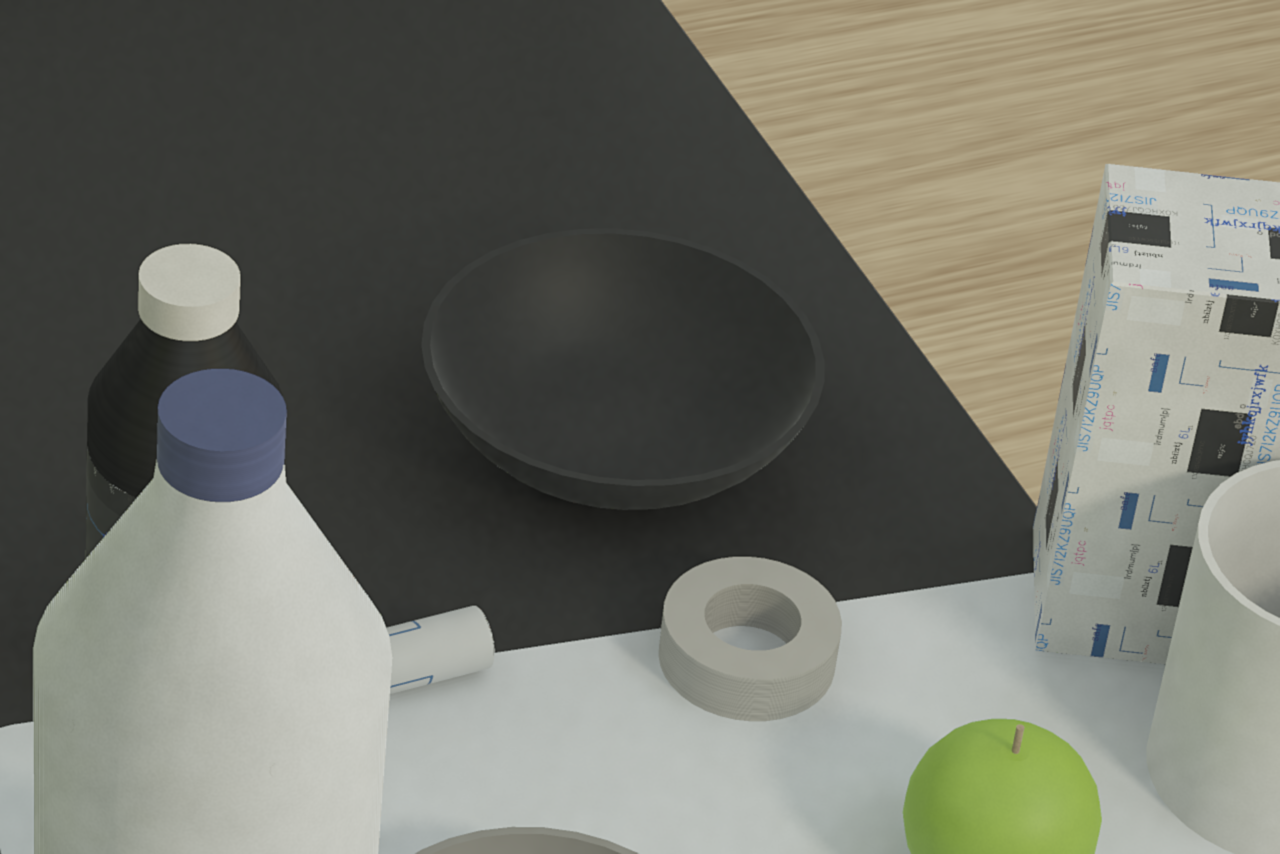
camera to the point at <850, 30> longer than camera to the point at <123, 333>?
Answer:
Yes.
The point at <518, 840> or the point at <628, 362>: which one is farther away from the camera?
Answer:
point at <628, 362>
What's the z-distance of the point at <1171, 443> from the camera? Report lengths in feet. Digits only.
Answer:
4.5
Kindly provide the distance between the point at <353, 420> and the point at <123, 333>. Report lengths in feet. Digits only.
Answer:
0.3
